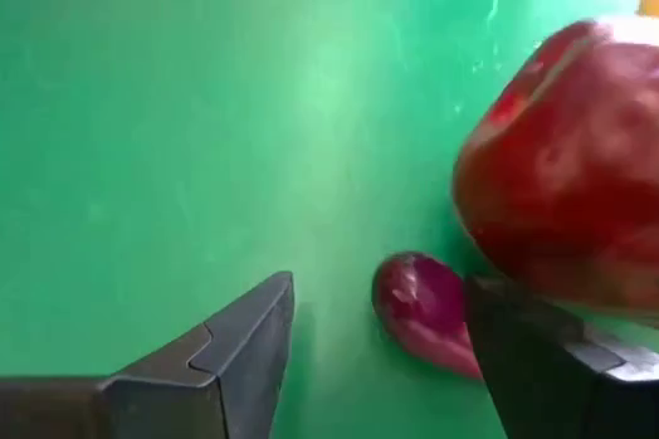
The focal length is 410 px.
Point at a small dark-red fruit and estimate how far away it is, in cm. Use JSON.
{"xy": [421, 312], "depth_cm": 12.0}
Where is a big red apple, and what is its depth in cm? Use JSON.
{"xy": [615, 176], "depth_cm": 8.0}
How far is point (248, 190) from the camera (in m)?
0.14
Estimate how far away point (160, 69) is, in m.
0.16
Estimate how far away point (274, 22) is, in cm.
17.6
